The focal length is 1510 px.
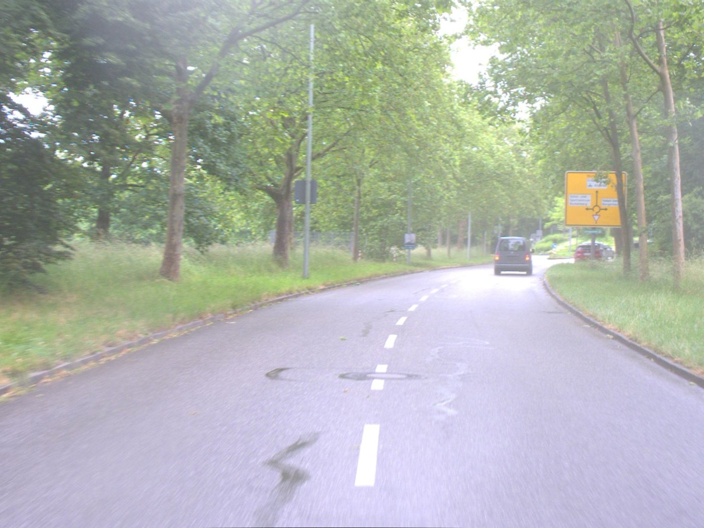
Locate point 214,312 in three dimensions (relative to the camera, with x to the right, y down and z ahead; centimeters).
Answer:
(-247, 86, 2709)

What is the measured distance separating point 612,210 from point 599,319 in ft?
132

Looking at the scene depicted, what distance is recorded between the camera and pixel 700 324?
22.2 meters

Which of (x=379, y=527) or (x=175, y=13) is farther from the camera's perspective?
(x=175, y=13)

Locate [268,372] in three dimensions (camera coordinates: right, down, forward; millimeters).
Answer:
(-905, 1171, 16281)

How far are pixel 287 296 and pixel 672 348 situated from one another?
1684cm

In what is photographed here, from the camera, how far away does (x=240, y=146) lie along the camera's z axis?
51.7 meters

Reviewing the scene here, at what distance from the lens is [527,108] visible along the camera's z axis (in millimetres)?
58529

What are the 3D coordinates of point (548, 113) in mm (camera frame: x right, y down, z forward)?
(7548, -5772, 58238)

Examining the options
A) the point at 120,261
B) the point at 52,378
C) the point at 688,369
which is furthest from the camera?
the point at 120,261

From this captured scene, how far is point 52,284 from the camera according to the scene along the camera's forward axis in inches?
1081

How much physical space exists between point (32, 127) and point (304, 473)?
19.1m

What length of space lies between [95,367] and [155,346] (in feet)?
9.16

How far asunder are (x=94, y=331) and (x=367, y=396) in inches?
231

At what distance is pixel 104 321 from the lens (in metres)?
20.4

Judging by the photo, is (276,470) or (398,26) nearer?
(276,470)

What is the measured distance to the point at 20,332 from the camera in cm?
1728

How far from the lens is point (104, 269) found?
32467 millimetres

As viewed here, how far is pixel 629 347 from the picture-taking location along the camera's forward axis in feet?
70.6

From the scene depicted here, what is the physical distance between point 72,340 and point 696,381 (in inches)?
283

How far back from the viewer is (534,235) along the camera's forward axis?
6946cm

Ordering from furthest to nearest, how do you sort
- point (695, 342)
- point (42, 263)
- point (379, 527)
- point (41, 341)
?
point (42, 263) → point (695, 342) → point (41, 341) → point (379, 527)

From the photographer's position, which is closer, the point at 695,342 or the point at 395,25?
the point at 695,342
